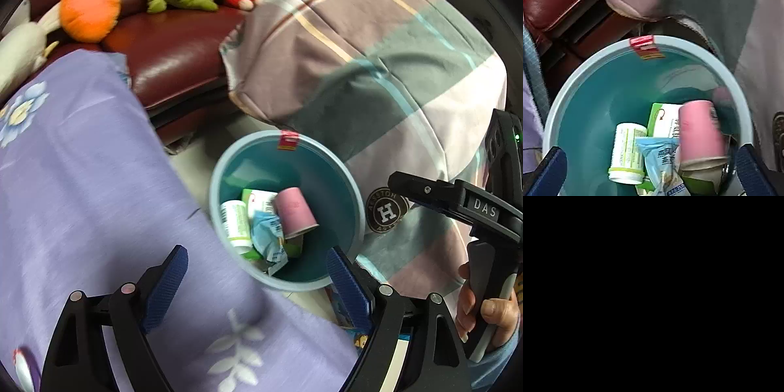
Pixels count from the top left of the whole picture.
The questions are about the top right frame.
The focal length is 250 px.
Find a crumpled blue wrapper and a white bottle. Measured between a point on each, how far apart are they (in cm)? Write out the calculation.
Crumpled blue wrapper: at (664, 167), depth ≈ 34.0 cm
White bottle: at (628, 153), depth ≈ 36.1 cm
Difference in the image plane ≈ 5.6 cm
Depth difference = 36.1 - 34.0 = 2.1 cm
Straight-line distance = sqrt(difference in the image plane^2 + depth difference^2) = sqrt(5.6^2 + 2.1^2) = 6.0 cm
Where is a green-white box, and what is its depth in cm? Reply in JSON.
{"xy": [666, 118], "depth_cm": 40.0}
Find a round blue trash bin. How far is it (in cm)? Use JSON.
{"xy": [559, 114], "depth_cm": 29.3}
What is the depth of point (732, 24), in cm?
21.4
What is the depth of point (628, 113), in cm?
39.9
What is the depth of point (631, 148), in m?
0.365
